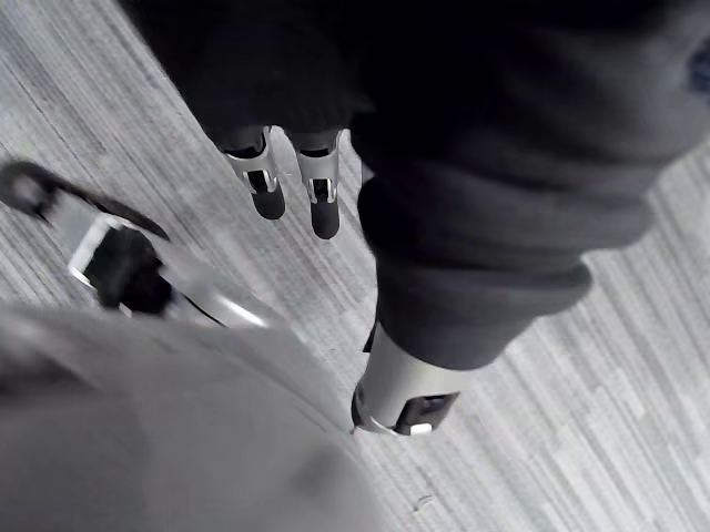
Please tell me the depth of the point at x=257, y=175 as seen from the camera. ~179 mm.
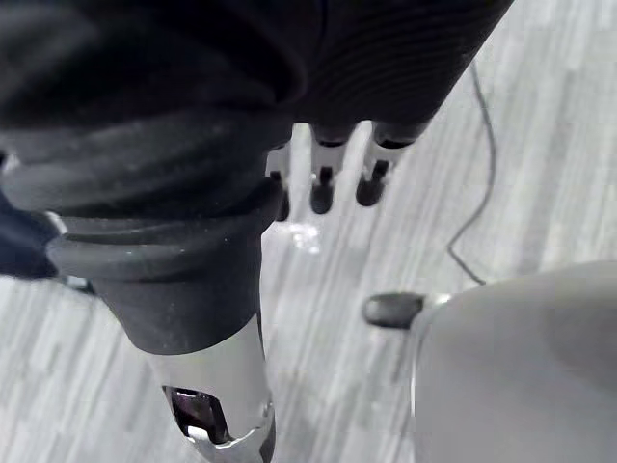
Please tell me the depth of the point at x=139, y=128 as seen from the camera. ~44 mm.
